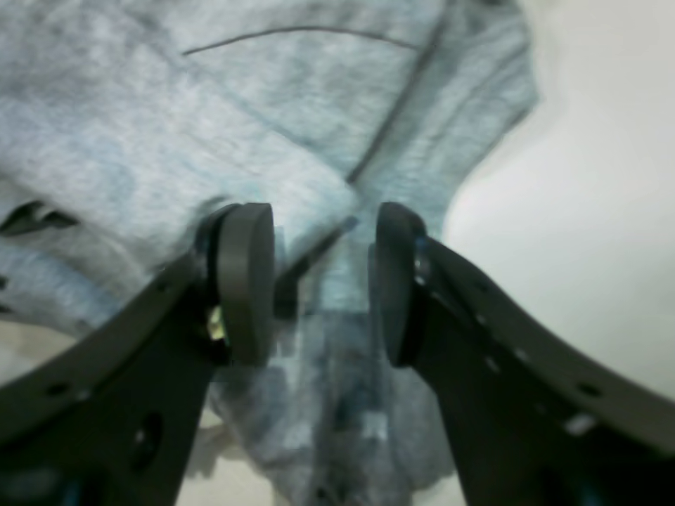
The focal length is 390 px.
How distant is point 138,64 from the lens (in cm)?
15.0

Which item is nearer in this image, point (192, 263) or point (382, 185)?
point (192, 263)

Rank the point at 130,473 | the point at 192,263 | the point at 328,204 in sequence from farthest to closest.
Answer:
the point at 328,204
the point at 192,263
the point at 130,473

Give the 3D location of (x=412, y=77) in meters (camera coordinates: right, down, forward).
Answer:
(0.029, -0.068, 0.148)

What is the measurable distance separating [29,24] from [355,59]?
13.2 cm

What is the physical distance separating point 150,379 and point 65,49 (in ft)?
0.498

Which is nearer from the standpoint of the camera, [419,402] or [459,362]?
[459,362]

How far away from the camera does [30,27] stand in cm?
15.4

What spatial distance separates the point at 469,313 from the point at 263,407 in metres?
0.097

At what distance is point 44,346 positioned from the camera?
0.184 metres

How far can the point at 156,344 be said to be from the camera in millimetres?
69

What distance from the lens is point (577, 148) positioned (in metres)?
0.159

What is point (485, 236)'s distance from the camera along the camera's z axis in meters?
0.165

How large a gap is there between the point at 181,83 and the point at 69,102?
0.151ft

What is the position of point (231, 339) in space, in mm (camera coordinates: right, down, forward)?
(-25, 20, 90)

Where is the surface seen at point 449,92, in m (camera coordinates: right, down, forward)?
(0.045, -0.064, 0.152)

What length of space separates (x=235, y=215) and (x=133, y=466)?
55 millimetres

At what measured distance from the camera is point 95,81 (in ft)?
0.499

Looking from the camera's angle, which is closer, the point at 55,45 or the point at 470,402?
the point at 470,402

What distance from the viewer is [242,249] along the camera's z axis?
8.5 centimetres

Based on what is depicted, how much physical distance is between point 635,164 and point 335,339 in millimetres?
144

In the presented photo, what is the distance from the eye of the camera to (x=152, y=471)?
0.228 ft

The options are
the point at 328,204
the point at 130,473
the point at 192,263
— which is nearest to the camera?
the point at 130,473
